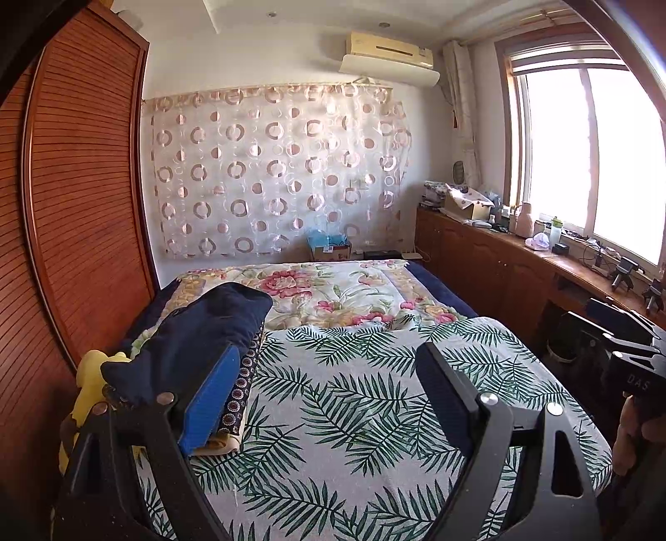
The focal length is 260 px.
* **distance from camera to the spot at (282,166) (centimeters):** 190.2
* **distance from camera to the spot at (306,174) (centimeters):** 196.1
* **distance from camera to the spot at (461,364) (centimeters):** 38.8
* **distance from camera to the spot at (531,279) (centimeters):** 111.1
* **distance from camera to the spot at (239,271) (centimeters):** 139.4
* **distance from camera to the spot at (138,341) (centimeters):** 71.7
